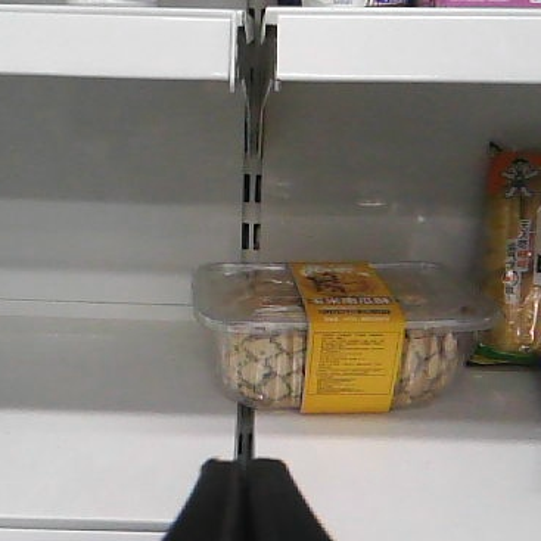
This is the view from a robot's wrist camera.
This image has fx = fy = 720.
### Should the TCP slide left or right to align with the yellow label at [355, 316]? Tell me briefly.
Right, I think.

### So how far away from us is the yellow label at [355, 316] in this picture? Answer in a sentence.
It's 55 cm away.

